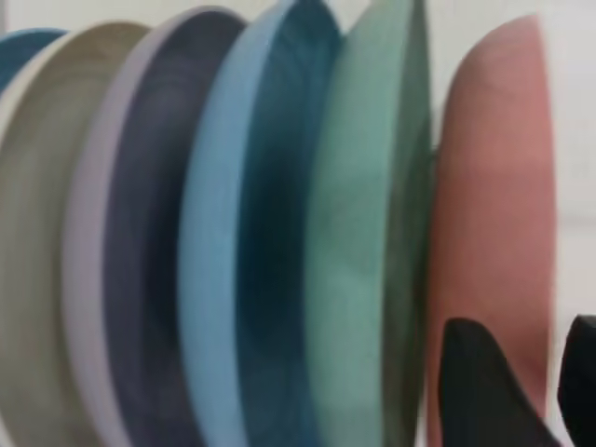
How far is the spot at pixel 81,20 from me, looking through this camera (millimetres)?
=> Somewhere near 320 mm.
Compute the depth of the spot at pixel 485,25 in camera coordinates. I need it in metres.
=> Approximately 0.241 m.
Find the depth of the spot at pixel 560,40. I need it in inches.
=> Close to 9.0 in.
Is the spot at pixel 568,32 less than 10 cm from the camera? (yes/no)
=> No.
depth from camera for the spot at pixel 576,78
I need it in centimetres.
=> I'd estimate 22.9 cm.
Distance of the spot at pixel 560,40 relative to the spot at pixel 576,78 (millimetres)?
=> Best guess: 17 mm.
